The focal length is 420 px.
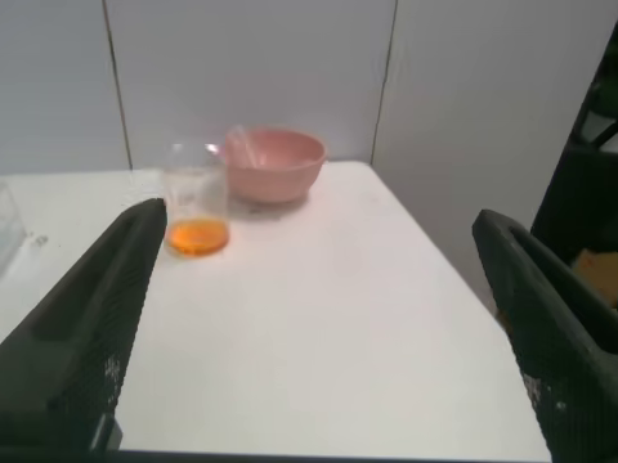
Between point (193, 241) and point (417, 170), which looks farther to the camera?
point (417, 170)

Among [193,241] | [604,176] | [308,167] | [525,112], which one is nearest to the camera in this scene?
[193,241]

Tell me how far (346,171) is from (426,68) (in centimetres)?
20.5

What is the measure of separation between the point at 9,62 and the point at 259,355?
50.6 centimetres

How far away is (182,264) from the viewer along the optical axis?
1.489ft

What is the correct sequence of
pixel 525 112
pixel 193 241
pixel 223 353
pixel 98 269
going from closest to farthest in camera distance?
pixel 98 269, pixel 223 353, pixel 193 241, pixel 525 112

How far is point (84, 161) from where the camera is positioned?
0.61m

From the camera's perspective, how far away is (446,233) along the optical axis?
34.90 inches

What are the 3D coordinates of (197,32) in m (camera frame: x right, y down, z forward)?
(-0.152, -0.271, 0.561)

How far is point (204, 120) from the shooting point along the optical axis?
629 millimetres

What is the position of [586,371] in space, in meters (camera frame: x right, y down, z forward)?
(0.050, 0.025, 0.077)

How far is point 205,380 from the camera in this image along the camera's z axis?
0.33 m

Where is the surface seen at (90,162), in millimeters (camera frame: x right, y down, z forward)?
(-334, -105, 619)

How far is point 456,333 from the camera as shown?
1.311 feet

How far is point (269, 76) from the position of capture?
0.62m

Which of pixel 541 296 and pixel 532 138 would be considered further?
pixel 532 138

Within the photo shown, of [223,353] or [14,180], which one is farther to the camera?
[14,180]

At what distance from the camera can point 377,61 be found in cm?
64.9

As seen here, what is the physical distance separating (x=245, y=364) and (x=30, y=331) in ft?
0.96

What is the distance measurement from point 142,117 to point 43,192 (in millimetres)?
174

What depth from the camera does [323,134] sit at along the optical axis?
69.3 centimetres

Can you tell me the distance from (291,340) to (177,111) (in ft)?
1.33
